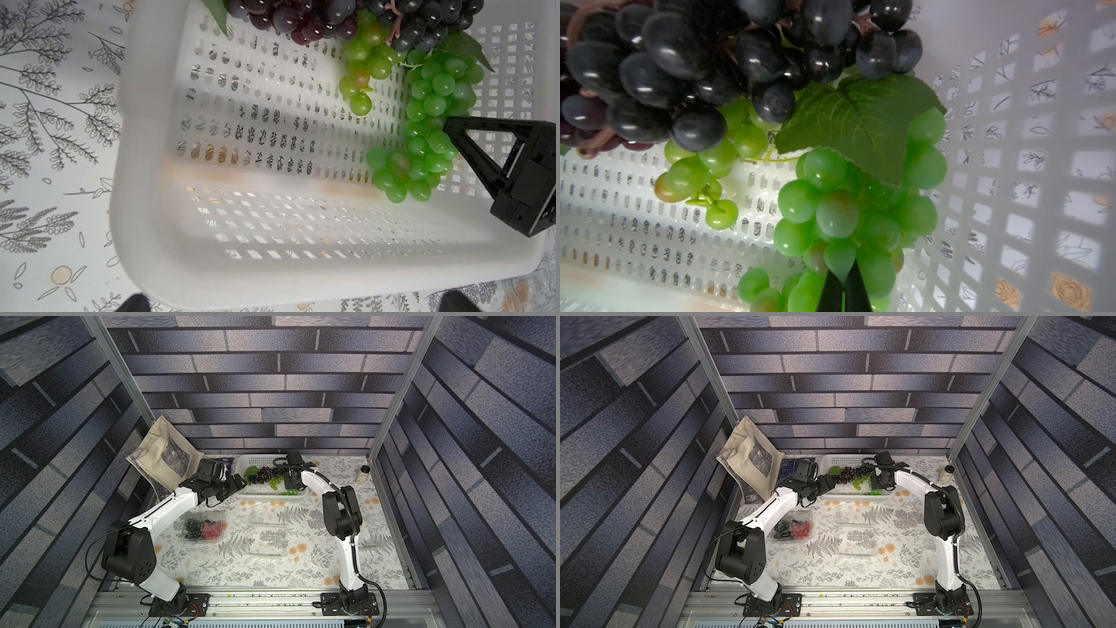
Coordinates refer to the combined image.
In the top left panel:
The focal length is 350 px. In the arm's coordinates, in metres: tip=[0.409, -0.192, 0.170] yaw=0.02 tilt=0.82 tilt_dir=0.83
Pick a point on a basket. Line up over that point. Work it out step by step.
Basket: pixel (145, 73)
Where the gripper would land: (218, 261)
Gap right in the image ≈ -0.030 m
Gap up in the image ≈ 0.065 m
Image right, in the arm's axes = (cos(yaw), sin(yaw)) = (cos(0.02), sin(0.02)) = (1.000, 0.020)
Image up, in the arm's axes = (-sin(yaw), cos(yaw)) = (-0.020, 1.000)
Move = gap right × image right + gap up × image up = -0.030 × (1.000, 0.020) + 0.065 × (-0.020, 1.000) = (-0.031, 0.064) m
Goal = tip + move = (0.409, -0.192) + (-0.031, 0.064) = (0.378, -0.128) m
Length of the move = √((-0.031)² + 0.064²) = 0.071 m
Lined up before the move (within 0.02 m)? 0.071 ≥ 0.02, so no
